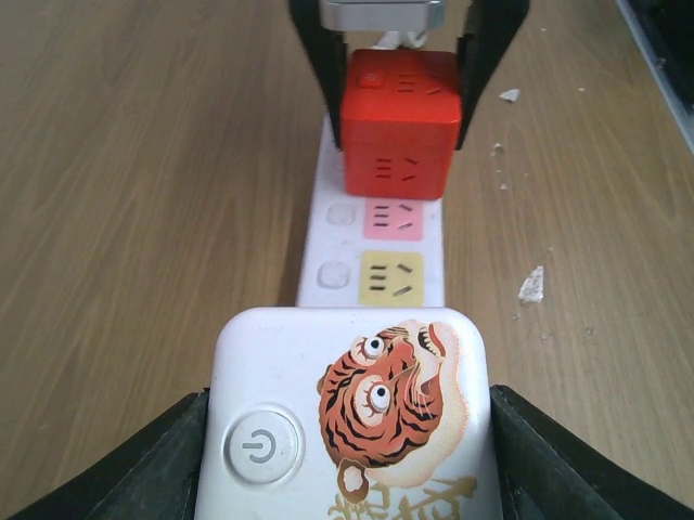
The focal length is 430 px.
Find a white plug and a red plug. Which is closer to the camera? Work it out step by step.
White plug: at (347, 423), depth: about 7.9 cm
Red plug: at (399, 119), depth: about 20.7 cm
Compare the depths: 7.9 < 20.7
Answer: white plug
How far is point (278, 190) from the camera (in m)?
0.303
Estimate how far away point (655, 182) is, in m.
0.297
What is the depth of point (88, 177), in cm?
31.5
